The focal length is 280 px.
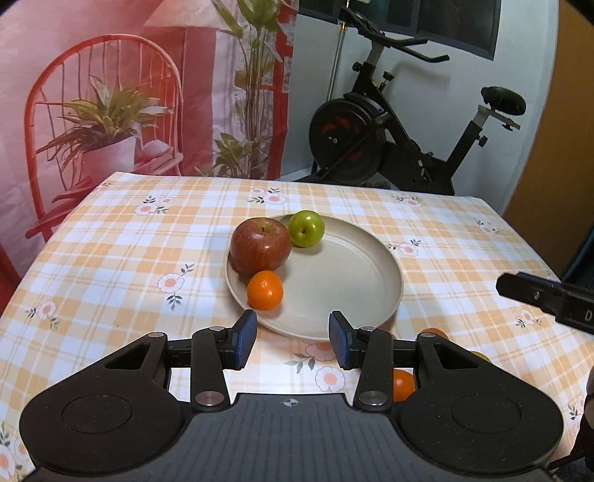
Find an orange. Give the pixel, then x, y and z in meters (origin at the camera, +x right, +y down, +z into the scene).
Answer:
(264, 290), at (-0.024, 0.036, 0.257)

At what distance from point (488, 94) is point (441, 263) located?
896 mm

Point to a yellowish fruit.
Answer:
[480,356]

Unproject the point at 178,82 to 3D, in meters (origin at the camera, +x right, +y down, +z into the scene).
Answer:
(-0.279, -0.419, 0.557)

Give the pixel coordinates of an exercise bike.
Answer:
(401, 141)

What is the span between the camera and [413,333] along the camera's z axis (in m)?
0.267

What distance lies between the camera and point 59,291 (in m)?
0.250

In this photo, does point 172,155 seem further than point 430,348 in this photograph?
Yes

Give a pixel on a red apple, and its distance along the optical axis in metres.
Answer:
(261, 244), 0.273 metres

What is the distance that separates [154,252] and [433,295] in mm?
357

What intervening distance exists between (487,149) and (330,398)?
4.977ft

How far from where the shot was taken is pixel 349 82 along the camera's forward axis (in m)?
1.441

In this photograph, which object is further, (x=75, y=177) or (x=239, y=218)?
(x=75, y=177)

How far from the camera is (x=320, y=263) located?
1.096 feet

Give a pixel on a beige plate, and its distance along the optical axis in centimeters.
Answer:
[356, 266], 33.3 centimeters

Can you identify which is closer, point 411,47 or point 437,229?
point 437,229

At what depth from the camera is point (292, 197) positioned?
1.533 feet

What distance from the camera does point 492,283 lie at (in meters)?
0.335

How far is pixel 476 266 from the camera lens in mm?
366

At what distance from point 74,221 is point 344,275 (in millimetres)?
434

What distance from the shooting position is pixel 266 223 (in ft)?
0.954

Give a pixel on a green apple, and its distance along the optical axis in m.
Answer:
(306,228), 0.330 m

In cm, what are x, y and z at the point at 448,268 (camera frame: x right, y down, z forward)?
(22.8, 2.6, 35.5)
